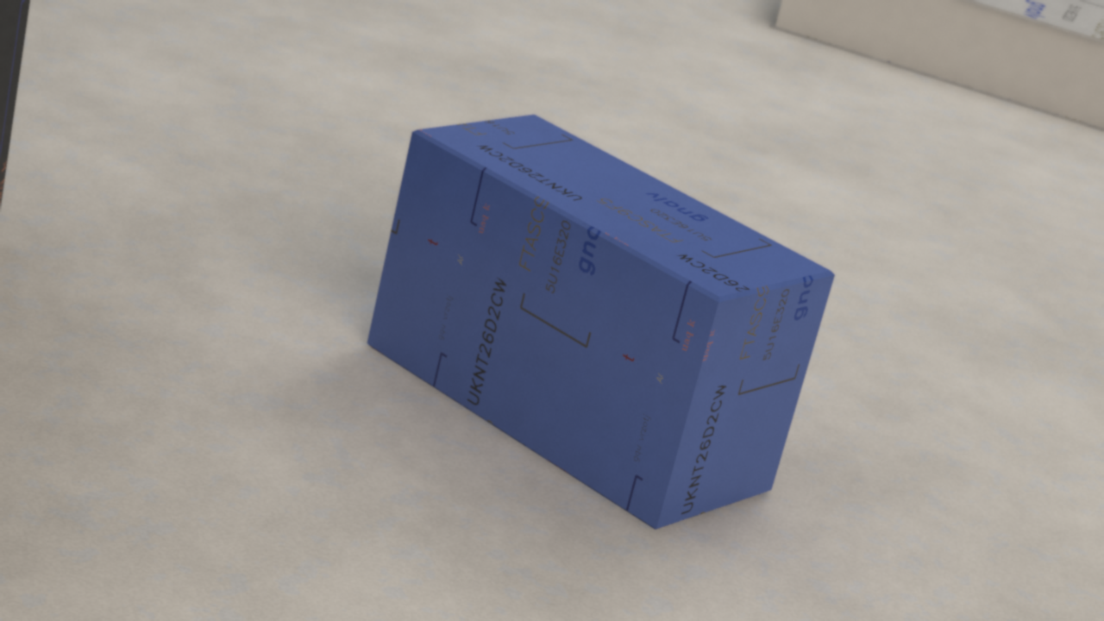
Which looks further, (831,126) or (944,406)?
(831,126)

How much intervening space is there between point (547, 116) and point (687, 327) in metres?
0.260

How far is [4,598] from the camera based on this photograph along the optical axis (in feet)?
1.385

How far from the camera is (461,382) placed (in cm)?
53.3

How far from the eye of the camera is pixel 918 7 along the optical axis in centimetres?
87.2

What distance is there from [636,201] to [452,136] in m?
0.045

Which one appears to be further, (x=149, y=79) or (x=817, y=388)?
(x=149, y=79)

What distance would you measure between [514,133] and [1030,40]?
37.2 cm

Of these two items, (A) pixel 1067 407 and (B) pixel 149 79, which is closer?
(A) pixel 1067 407

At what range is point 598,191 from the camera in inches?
20.52

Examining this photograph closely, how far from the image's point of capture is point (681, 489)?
1.643 feet

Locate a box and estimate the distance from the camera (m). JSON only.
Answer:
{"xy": [597, 315], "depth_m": 0.502}

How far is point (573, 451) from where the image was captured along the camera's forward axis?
1.683 feet

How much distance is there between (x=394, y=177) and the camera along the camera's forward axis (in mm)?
658

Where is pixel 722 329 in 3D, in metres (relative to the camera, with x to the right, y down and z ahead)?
(0.035, 0.004, 0.485)

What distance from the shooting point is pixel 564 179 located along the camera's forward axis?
523 millimetres

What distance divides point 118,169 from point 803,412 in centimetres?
19.0

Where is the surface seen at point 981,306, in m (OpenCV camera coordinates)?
(0.122, -0.001, 0.669)
